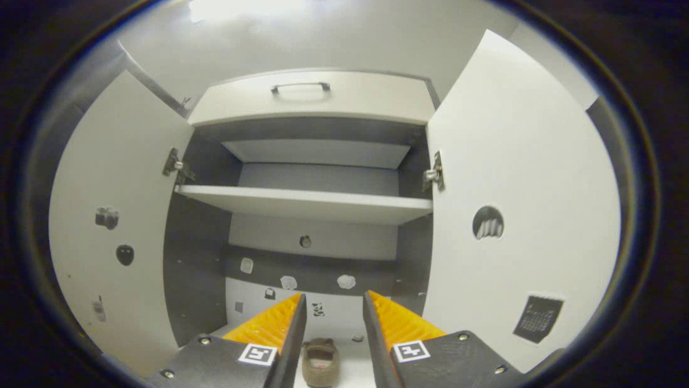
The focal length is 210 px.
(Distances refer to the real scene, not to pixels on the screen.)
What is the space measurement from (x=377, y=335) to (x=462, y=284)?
0.455ft

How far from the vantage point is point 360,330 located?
433mm

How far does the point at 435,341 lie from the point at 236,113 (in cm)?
42.5

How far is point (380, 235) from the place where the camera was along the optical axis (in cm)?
51.2

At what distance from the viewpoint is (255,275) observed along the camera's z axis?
0.471 m

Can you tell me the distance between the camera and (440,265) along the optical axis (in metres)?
0.221

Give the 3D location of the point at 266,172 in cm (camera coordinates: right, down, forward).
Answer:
(-22.0, -7.3, 54.5)

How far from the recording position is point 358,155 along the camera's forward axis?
47.1 cm

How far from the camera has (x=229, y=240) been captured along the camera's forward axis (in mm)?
498

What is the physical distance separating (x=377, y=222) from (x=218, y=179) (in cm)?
40.5

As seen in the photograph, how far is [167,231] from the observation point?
0.860 ft

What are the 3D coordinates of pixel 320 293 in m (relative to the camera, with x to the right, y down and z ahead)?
(-0.059, 0.288, 0.463)

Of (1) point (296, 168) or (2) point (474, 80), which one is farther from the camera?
(1) point (296, 168)

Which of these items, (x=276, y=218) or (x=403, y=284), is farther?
(x=276, y=218)

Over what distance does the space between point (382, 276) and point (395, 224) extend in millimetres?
158

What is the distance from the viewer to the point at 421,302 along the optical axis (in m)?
0.266

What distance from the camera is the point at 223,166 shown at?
450 millimetres

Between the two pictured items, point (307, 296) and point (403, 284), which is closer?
point (403, 284)

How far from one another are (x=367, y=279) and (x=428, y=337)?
0.440 metres

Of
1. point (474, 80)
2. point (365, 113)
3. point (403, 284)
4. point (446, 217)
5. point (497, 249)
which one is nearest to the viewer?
point (497, 249)

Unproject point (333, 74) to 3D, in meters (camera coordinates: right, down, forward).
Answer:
(-0.018, -0.274, 0.342)

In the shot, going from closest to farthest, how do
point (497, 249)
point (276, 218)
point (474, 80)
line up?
1. point (497, 249)
2. point (474, 80)
3. point (276, 218)

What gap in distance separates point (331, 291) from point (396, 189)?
0.346 m
